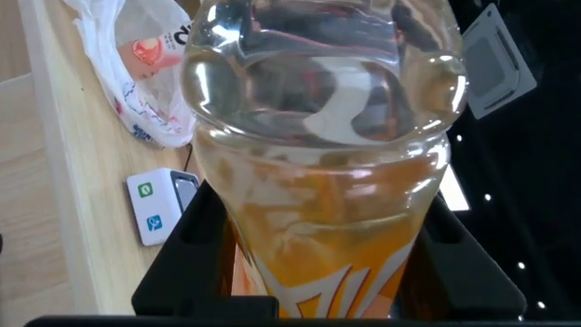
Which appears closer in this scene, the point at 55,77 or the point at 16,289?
the point at 16,289

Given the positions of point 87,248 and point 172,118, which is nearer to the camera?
point 87,248

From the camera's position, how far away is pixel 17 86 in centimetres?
33.7

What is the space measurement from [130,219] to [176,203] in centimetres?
5.9

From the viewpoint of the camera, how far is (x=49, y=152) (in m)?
0.315

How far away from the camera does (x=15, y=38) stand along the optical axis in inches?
14.39

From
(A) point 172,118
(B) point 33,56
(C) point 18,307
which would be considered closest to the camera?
(C) point 18,307

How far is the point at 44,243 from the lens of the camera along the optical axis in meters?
0.296

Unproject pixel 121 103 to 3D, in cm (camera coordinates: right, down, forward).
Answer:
(-24.5, -8.7, 44.2)

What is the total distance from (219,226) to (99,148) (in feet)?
1.220

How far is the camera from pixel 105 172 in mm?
379

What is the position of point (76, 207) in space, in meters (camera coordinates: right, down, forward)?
(-0.219, 0.045, 0.311)

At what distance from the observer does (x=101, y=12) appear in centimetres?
43.7

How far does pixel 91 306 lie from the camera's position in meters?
0.286

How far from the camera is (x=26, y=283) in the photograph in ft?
0.947

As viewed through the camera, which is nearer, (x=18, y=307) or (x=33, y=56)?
(x=18, y=307)

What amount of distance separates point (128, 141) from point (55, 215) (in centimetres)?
19.2

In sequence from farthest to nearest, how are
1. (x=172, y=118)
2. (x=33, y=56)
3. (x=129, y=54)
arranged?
(x=172, y=118), (x=129, y=54), (x=33, y=56)

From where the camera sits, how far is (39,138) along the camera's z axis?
32.1 centimetres

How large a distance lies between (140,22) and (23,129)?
34.1cm

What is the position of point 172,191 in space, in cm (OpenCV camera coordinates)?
(-15.9, 3.8, 41.3)

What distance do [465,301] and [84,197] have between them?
36.8 cm

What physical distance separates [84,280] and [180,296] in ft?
0.962
